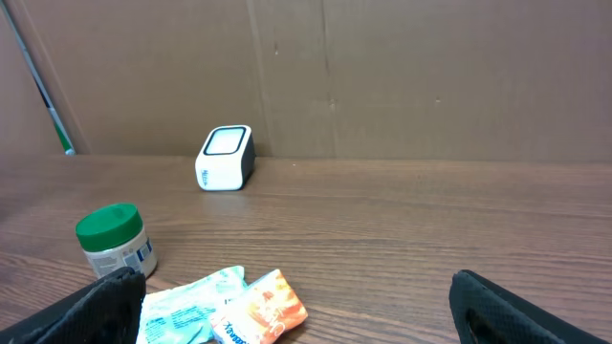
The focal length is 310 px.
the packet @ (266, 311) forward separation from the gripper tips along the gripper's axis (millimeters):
126
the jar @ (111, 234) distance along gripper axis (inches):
8
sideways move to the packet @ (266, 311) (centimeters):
left: 3
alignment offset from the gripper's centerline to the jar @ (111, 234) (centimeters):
left: 21 / down: 13
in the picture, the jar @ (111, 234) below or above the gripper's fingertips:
above
